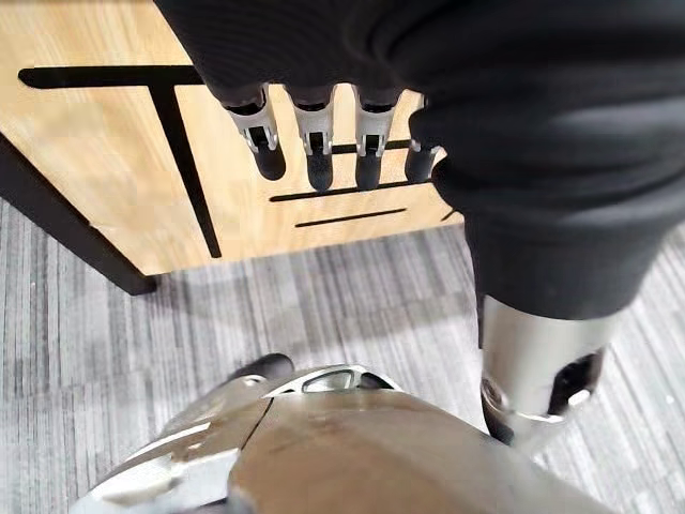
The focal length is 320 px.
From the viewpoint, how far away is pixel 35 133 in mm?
266

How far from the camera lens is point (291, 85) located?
0.086 metres

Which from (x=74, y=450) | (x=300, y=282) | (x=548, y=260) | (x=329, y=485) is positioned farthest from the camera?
(x=300, y=282)

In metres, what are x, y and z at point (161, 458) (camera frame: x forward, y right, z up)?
(0.141, -0.083, -0.084)

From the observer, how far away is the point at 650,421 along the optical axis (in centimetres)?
80.7

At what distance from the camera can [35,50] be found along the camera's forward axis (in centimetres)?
21.3

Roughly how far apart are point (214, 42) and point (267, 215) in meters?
0.427

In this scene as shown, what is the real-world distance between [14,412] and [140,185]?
1.443 ft

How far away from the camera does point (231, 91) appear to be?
0.097m

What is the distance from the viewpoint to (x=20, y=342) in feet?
1.691

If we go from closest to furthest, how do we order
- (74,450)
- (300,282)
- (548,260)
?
(548,260) < (74,450) < (300,282)

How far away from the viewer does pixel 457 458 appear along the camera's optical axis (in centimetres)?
9.0

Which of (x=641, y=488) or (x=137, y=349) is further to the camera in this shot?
(x=641, y=488)

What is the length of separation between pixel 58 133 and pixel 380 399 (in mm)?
340

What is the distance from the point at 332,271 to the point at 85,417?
49.1 centimetres

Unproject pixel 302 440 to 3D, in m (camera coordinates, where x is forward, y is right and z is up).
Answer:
(0.115, -0.017, -0.062)

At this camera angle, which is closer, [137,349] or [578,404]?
[578,404]

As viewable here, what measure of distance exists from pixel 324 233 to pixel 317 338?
222 millimetres

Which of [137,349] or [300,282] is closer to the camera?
[137,349]

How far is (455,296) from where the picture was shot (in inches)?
31.56

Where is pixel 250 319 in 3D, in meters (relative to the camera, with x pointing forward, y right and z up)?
(0.624, -0.193, -0.102)

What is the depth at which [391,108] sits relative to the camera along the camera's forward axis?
5.25 inches

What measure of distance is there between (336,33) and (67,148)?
340mm
